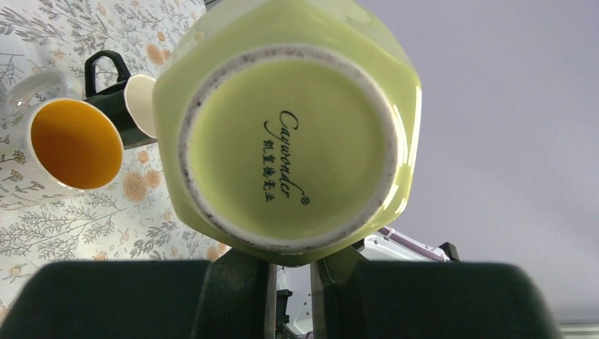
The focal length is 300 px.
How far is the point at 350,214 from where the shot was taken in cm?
7.9

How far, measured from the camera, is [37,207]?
33.5cm

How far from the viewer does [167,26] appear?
0.619m

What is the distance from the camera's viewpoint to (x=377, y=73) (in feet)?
0.229

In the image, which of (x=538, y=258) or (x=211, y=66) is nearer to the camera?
(x=211, y=66)

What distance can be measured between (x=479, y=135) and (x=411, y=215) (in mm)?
252

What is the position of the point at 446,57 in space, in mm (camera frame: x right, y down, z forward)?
(340, -270, 706)

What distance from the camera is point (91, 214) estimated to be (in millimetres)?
390

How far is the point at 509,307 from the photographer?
3.1 cm

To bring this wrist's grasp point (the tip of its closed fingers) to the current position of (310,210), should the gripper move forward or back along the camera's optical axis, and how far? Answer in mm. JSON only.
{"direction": "back", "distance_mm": 69}

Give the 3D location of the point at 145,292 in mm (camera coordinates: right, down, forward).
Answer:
(-17, 13, 32)

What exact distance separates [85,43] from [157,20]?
19.8 cm

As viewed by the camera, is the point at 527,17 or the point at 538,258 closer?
the point at 527,17

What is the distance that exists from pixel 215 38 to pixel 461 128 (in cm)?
77.3

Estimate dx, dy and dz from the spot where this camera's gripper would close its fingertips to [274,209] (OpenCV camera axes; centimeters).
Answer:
(-0.5, -0.9, -6.9)

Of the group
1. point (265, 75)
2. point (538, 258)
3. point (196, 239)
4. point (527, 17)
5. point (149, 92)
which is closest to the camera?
point (265, 75)

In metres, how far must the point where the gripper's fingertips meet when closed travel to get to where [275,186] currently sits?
0.072

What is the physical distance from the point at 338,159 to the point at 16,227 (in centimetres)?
39.1

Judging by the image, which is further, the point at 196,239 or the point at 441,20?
the point at 441,20

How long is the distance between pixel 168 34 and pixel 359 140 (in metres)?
0.672

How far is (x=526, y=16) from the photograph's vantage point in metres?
0.648

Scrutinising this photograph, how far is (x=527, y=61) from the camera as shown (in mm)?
662

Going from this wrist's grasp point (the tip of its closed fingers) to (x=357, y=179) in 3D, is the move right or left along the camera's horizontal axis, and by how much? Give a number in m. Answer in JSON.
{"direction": "right", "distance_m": 0.017}

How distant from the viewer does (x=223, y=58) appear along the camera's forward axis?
68 millimetres

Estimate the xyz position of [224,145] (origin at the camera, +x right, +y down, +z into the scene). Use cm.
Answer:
(-1.9, -0.7, 7.5)

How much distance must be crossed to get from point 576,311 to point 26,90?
1.109 meters

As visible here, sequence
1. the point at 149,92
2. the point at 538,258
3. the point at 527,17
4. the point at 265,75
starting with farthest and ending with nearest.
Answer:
the point at 538,258 > the point at 527,17 > the point at 149,92 > the point at 265,75
